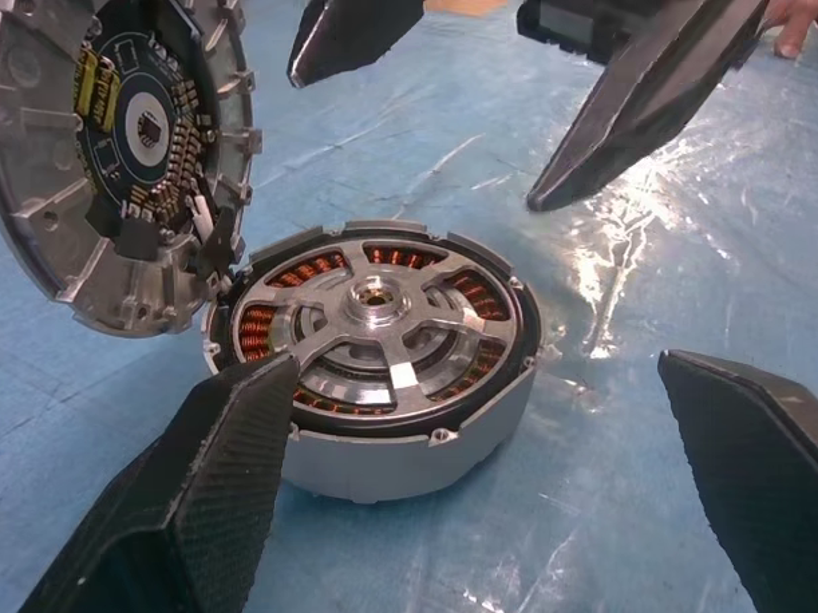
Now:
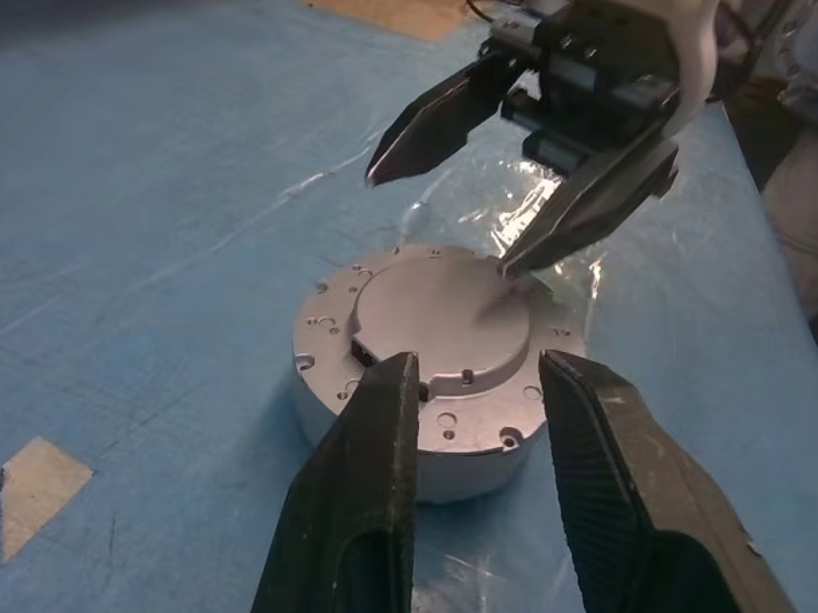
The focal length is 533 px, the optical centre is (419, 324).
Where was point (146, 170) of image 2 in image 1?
hidden
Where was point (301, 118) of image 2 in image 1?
[319, 96]
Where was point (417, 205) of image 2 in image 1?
[427, 174]
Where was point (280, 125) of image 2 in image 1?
[295, 103]
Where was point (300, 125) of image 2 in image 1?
[316, 102]
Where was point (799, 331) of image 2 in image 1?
out of view
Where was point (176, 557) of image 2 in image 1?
[53, 551]
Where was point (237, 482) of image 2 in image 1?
hidden
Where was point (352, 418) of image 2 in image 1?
on the gripper
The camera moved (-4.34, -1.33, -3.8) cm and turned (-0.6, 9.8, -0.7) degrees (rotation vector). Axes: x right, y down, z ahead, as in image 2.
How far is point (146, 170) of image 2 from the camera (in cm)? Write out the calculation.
Same point in image 1: hidden, so can't triangulate
Depth ≈ 29.8 cm
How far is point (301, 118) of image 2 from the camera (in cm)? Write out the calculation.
Same point in image 1: (319, 96)
Lens distortion: small
Without the rotation = (319, 96) rotated by (0.6, -9.8, 0.7) degrees = (223, 76)
Parallax in x = 223 - 301 = -78 px
Pixels from centre = 223 - 419 = -196 px
Depth = (focal length × move right - pixels from centre × move ahead) / parallax = (533 × (-4.34) - (-196) × (-3.8)) / (-78) = (-2313.22 - 744.8) / (-78) = -3058.02 / (-78) = 39.2 cm
